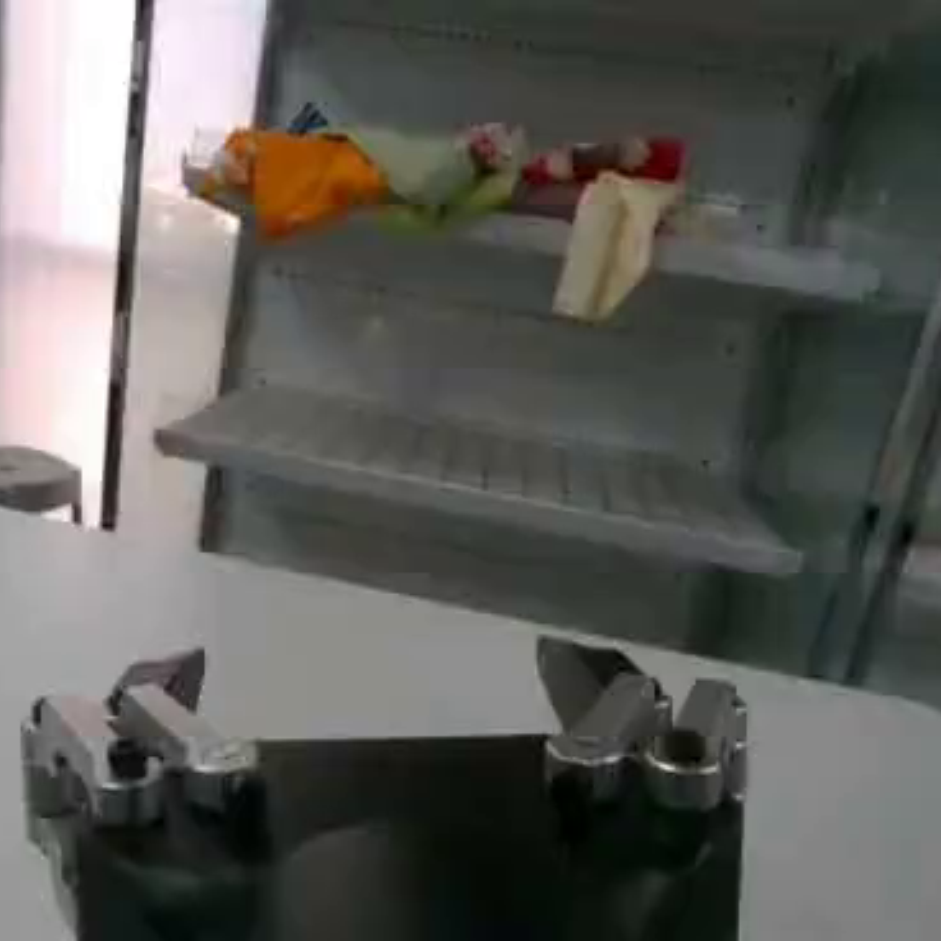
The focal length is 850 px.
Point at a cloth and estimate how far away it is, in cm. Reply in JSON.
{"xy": [607, 256], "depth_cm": 105.4}
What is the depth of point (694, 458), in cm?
144.6
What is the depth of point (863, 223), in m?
1.195
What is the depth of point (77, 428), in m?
1.923
